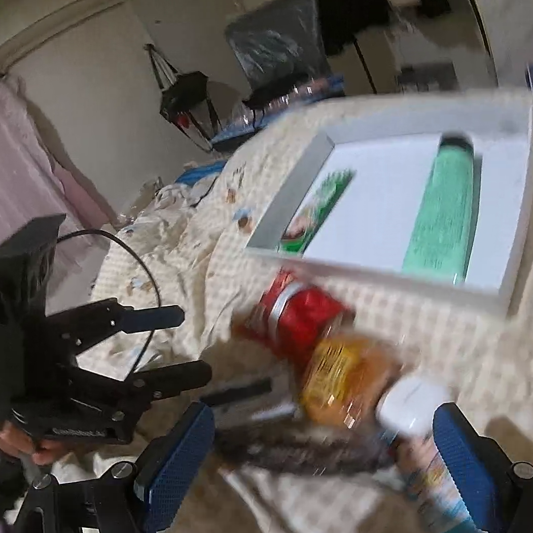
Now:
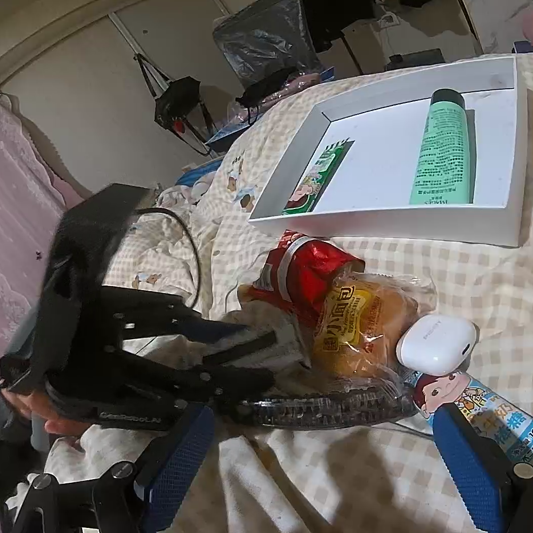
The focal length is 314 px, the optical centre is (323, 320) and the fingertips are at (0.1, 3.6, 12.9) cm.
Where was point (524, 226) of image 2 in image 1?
[514, 300]
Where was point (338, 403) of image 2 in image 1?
[320, 453]
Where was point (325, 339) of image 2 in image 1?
[311, 392]
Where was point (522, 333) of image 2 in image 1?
[495, 409]
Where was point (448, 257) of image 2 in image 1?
[436, 321]
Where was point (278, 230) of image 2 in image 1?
[273, 263]
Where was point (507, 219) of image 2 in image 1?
[497, 300]
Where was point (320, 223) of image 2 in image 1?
[314, 267]
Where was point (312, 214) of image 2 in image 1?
[305, 256]
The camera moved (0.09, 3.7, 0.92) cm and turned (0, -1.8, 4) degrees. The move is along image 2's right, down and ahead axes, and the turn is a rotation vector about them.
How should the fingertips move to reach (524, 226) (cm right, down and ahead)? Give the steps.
Match in image 1: (514, 300)
Lens distortion: too large to triangulate
Estimated depth: about 16.1 cm
Right of the camera: about 12.6 cm
Down from the camera: about -5.9 cm
Offset = (right, down, depth) - fingertips = (12.6, -5.9, 16.1) - (0.1, 3.6, 12.9) = (12.5, -9.5, 3.2) cm
Between the fingers? no
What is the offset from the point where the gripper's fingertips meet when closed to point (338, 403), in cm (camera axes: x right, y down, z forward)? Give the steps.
Match in image 1: (320, 453)
Lens distortion: too large to triangulate
Estimated depth: about 17.1 cm
Right of the camera = (x - centre x) * depth / focal length = (338 - 323) * 17.1 / 314 = 0.8 cm
Down from the camera = (y - centre y) * depth / focal length = (403 - 320) * 17.1 / 314 = 4.5 cm
Offset = (right, down, depth) - fingertips = (0.8, 4.5, 17.1) - (0.1, 3.6, 12.9) = (0.7, 0.9, 4.2) cm
Between the fingers? no
